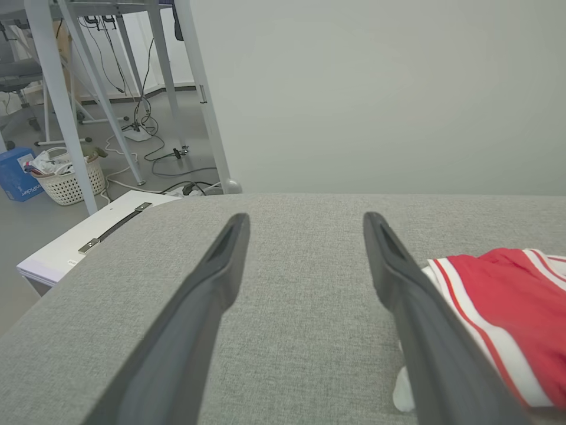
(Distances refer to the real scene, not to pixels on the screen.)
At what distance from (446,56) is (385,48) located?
93 mm

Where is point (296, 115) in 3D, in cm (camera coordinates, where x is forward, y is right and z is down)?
(54.0, 2.7, -18.4)

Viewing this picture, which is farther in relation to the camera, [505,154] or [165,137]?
[165,137]

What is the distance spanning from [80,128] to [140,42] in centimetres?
87.8

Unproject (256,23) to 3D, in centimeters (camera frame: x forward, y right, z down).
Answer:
(46.5, -4.3, -31.3)

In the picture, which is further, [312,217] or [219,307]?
[312,217]

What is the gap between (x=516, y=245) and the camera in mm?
240

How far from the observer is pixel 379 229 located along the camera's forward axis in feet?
0.306

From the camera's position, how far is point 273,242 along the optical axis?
28.6cm

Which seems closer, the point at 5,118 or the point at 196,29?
the point at 196,29

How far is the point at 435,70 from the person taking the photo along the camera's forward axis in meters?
0.435

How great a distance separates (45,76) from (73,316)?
0.839 m

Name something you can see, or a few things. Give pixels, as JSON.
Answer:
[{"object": "basket", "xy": [68, 179]}, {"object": "handle", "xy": [117, 228]}]

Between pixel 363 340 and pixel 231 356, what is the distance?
0.088 meters

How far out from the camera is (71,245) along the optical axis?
652 millimetres

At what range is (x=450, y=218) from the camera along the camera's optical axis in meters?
0.288

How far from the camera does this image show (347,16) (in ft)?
1.390

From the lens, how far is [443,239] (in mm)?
258
